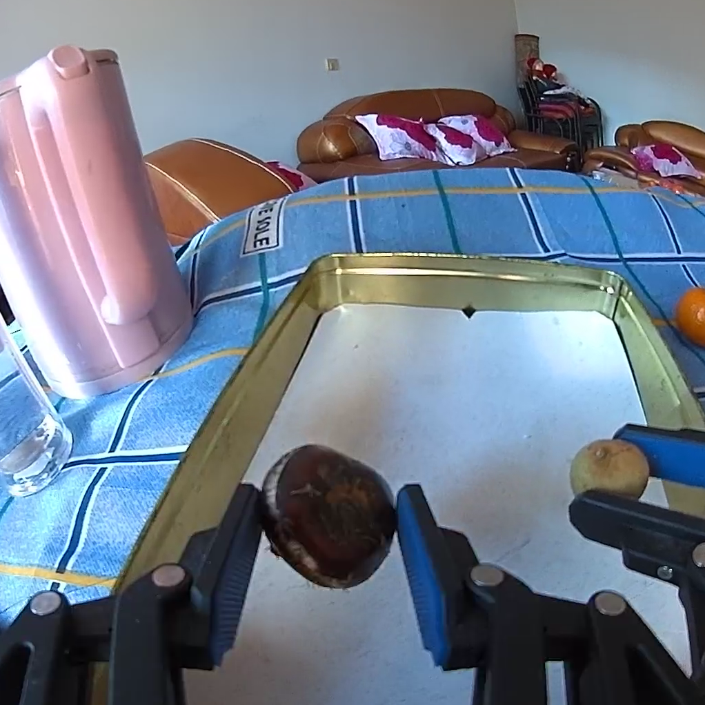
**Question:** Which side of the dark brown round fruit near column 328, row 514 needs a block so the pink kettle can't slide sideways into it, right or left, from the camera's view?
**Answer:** left

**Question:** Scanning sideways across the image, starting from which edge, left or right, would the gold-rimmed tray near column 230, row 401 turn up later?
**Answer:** right

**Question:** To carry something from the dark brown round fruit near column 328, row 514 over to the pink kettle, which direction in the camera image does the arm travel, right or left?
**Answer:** left

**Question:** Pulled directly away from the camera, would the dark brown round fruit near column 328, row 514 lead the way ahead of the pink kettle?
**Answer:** no

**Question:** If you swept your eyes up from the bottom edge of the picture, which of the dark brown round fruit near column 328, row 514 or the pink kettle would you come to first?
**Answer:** the dark brown round fruit

